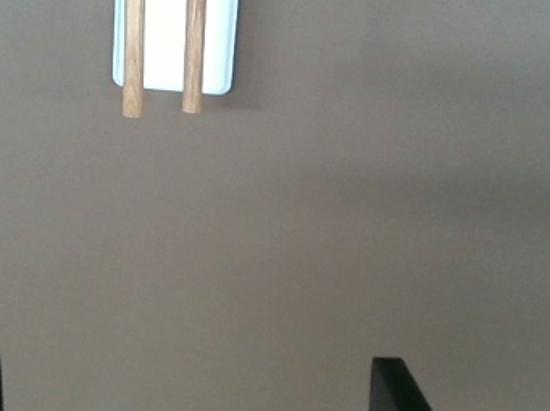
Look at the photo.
distance camera to the surface at (458,179) = 581 millimetres
viewer distance to the surface at (226,347) = 633 millimetres
distance from the surface at (471,313) to the surface at (278,74) = 297 millimetres
the surface at (526,266) to the surface at (144,300) straight line = 365 millimetres
the surface at (531,244) depth value = 602 millimetres
Distance (the surface at (458,179), the surface at (531,244)) = 95 millimetres
viewer distance to the surface at (471,313) = 625 millimetres
